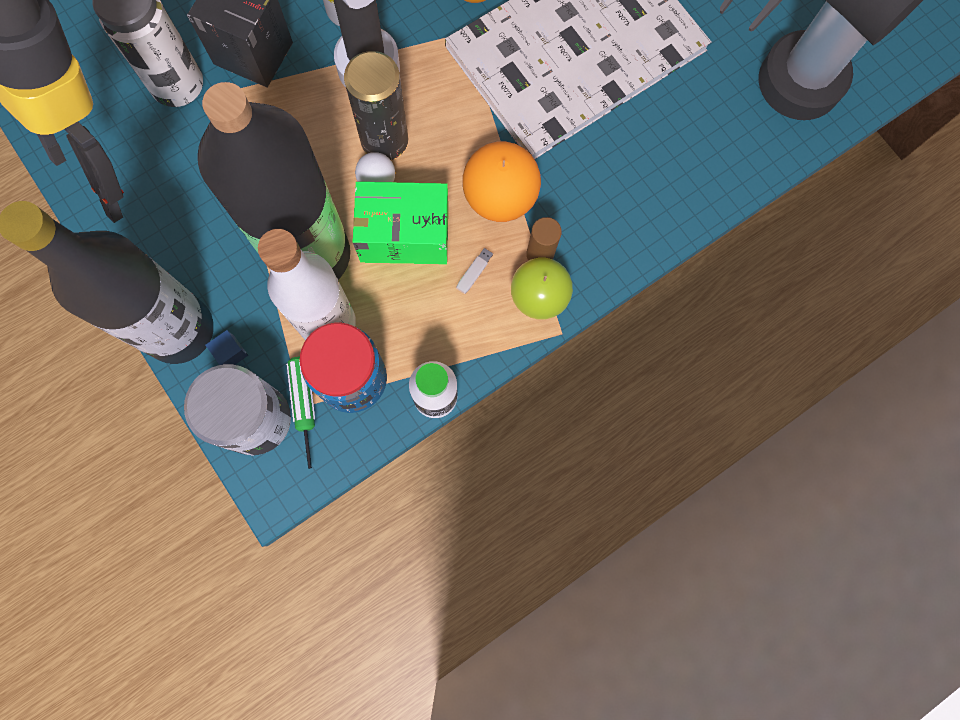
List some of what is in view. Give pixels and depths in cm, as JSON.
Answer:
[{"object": "plug", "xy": [474, 271], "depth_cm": 84.0}, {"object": "box", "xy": [243, 36], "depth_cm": 79.9}]

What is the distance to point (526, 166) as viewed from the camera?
79.8cm

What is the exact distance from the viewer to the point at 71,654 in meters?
1.347

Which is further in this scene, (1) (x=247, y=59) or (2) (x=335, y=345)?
(1) (x=247, y=59)

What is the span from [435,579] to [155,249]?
0.789 meters

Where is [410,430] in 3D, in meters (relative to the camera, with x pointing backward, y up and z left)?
(-0.812, -0.073, 0.072)

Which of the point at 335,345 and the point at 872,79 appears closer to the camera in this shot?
the point at 335,345

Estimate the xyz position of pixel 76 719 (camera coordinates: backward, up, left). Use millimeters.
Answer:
(-1327, -608, 682)

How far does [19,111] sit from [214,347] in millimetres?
291

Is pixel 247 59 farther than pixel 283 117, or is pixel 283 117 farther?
pixel 247 59

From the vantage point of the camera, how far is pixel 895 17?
70.7 centimetres

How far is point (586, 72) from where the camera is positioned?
2.888ft

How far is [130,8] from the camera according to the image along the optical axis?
2.414 feet

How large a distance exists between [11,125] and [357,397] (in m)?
0.519

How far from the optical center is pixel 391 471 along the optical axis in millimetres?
1423

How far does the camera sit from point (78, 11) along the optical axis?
2.954 feet

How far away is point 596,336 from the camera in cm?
148.3

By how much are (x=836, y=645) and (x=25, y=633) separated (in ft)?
4.445
